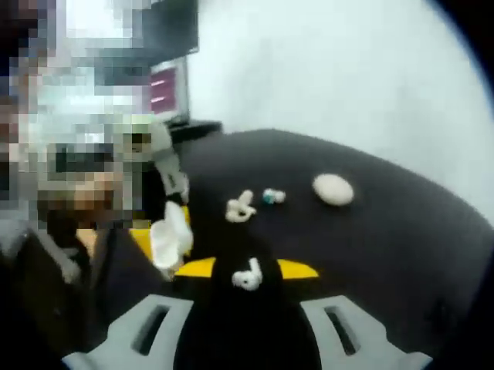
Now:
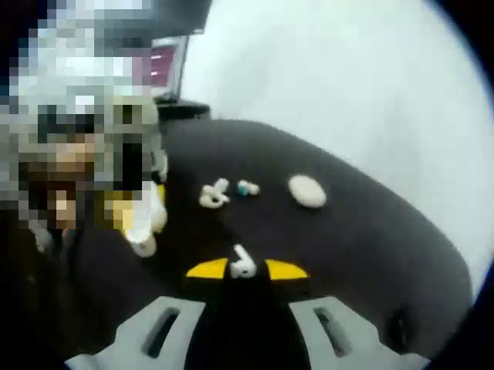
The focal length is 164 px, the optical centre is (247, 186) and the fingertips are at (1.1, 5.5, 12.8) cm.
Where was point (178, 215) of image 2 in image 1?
[205, 234]
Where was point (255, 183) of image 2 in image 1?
[280, 190]
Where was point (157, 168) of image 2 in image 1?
[178, 190]
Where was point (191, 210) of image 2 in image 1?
[218, 227]
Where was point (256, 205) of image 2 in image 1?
[284, 212]
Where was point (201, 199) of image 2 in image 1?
[227, 214]
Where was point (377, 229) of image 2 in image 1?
[410, 220]
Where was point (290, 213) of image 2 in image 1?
[318, 214]
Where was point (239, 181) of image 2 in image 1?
[263, 191]
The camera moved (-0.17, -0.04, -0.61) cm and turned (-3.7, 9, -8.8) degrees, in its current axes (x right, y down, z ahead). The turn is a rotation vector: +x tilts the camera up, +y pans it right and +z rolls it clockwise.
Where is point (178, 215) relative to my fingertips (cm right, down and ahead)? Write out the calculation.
Match in image 1: (205, 234)
Lens distortion: small
With the camera's turn undone = (205, 234) rotated by (3.7, -9, 8.8) degrees = (171, 216)
Shift in x = 171 − 178 = -7 px, too small to triangulate
Depth ≈ 16.7 cm
Right of the camera ≈ -7.5 cm
Down from the camera ≈ 3.2 cm
Offset = (right, down, depth) − fingertips = (-7.5, 3.2, 16.7) − (1.1, 5.5, 12.8) = (-8.6, -2.3, 3.9) cm
If I closed now, would that point be between the fingertips? no
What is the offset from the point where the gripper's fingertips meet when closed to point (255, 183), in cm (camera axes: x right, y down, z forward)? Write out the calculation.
Match in image 1: (280, 190)
Lens distortion: small
With the camera's turn undone = (280, 190) rotated by (3.7, -9, 8.8) degrees = (254, 182)
Shift in x = 254 − 255 = -1 px, too small to triangulate
Depth ≈ 25.2 cm
Right of the camera = (x − centre x) × depth / focal length = (255 − 247) × 25.2 / 164 = 1.2 cm
Down from the camera = (y − centre y) × depth / focal length = (183 − 186) × 25.2 / 164 = -0.5 cm
Offset = (right, down, depth) − fingertips = (1.2, -0.5, 25.2) − (1.1, 5.5, 12.8) = (0.1, -6.0, 12.4) cm
If I closed now, would that point be between the fingertips? no
